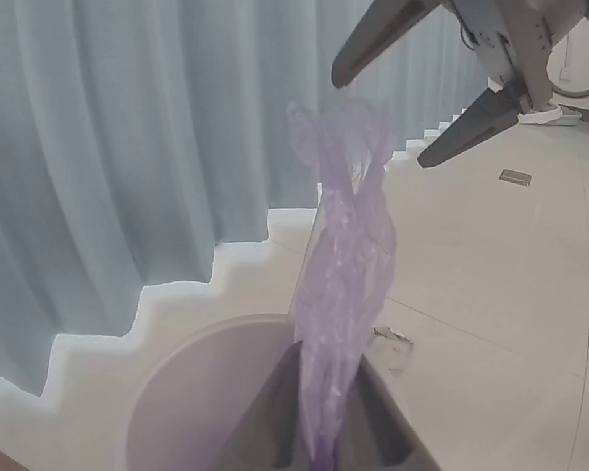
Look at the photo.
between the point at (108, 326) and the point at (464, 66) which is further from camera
The point at (464, 66) is farther.

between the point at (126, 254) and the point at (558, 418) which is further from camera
The point at (126, 254) is farther.

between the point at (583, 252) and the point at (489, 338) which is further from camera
The point at (583, 252) is farther.

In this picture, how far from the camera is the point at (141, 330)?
Approximately 60.7 centimetres.

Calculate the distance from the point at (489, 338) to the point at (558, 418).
My estimate is 18.9 centimetres.

